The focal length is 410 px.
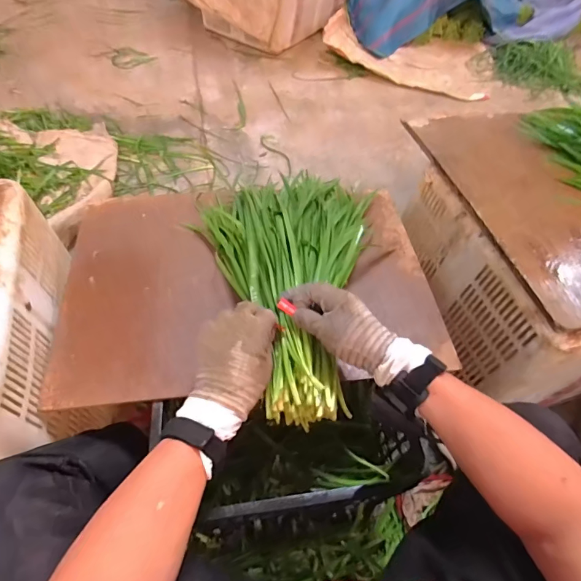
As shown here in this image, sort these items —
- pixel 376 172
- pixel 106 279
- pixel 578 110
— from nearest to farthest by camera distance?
pixel 106 279 → pixel 578 110 → pixel 376 172

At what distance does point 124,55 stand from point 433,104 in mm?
1198

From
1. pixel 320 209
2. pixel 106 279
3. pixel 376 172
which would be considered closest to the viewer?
pixel 106 279

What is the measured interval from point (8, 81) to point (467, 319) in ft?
5.517

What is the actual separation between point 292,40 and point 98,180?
3.482ft

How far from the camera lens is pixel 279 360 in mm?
467

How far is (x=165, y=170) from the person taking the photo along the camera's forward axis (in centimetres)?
118.9

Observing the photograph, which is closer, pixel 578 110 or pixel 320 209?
pixel 320 209

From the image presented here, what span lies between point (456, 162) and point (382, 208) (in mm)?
143

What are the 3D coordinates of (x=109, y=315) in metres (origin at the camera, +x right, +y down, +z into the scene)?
(-0.256, 0.036, 0.571)

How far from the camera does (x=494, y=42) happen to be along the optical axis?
180.6cm

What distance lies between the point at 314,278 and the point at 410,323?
167 millimetres

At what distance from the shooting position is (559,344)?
53.5 centimetres

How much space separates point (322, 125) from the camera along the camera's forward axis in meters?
1.400

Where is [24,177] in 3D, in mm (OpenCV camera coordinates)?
(-712, -302, 1087)

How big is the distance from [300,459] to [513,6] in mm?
2224

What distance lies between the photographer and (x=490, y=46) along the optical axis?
1.831 meters

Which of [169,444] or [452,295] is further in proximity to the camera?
[452,295]

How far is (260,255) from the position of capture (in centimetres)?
56.0

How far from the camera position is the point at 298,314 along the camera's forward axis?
46.7 cm

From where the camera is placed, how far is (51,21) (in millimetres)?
1741

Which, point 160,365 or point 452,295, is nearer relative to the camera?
point 160,365

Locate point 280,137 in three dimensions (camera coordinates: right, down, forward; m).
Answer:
(-0.031, -0.502, 1.327)
